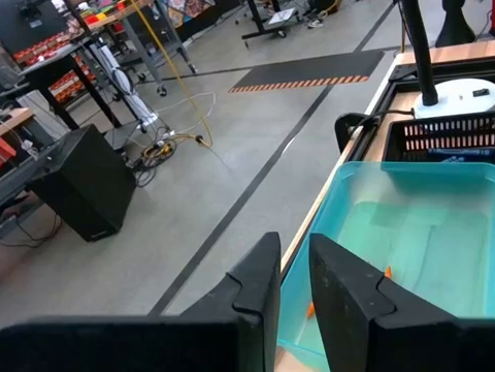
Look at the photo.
The teal tray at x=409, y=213 within 70 cm of the fingers' ends?
yes
